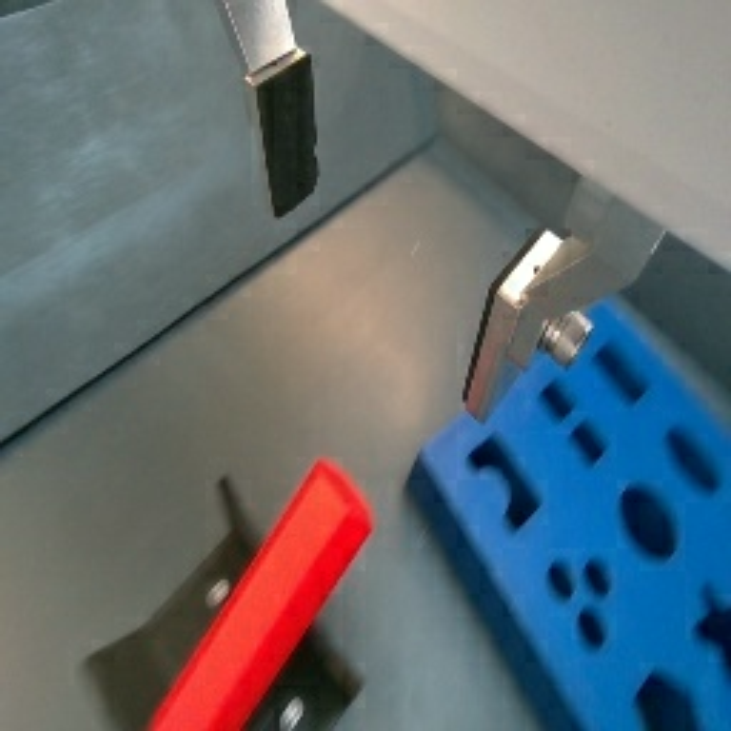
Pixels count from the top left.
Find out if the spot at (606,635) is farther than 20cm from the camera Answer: Yes
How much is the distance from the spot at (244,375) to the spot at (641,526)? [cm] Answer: 33.5cm or so.
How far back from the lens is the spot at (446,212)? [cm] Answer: Close to 51.1cm.
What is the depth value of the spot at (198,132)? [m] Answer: I'd estimate 0.400m.
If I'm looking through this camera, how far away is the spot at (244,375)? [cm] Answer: That's 38.7cm.
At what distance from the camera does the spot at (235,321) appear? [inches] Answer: Roughly 16.1in.
